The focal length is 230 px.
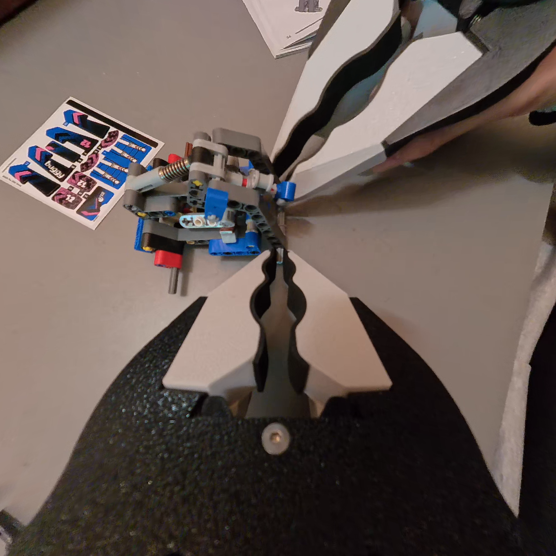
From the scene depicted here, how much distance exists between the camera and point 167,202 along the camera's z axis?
0.391 ft

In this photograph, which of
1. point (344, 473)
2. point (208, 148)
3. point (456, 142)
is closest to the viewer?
point (344, 473)

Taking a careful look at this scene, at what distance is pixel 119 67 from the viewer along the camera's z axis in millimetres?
187

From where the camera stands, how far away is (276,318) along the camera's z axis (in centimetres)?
14.4

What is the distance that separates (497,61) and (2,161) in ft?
0.925

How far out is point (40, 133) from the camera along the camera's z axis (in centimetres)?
16.9

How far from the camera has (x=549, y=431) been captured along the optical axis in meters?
0.157

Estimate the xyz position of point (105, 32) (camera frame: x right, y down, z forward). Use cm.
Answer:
(-14.4, -20.5, 19.5)

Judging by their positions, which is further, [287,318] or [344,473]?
[287,318]

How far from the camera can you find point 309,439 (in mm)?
50

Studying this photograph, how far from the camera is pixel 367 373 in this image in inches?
2.66

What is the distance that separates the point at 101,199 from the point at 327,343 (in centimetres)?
17.6

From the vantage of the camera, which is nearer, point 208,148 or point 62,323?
point 208,148

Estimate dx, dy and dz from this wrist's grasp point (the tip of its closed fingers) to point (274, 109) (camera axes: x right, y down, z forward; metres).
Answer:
(-0.003, -0.117, 0.030)

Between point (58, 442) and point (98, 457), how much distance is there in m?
0.118

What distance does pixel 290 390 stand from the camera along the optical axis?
0.441ft

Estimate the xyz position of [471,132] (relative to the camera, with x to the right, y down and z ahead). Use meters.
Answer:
(0.152, -0.114, 0.183)

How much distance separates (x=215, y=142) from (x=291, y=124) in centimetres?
4.8

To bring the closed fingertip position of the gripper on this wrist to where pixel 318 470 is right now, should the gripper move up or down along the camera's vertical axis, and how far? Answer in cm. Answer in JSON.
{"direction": "down", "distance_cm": 5.2}

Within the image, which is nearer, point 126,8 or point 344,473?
point 344,473

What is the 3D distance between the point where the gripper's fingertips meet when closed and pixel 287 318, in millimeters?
41

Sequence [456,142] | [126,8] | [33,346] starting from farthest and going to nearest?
1. [126,8]
2. [456,142]
3. [33,346]

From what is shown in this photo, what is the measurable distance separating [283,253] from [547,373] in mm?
210

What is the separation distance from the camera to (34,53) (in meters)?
0.187

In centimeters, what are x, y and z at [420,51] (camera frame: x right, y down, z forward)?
(5.8, -9.2, 9.4)

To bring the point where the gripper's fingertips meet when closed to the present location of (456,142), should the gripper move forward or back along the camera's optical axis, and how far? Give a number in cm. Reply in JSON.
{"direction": "forward", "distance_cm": 2.8}

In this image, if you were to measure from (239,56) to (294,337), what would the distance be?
23.8 centimetres
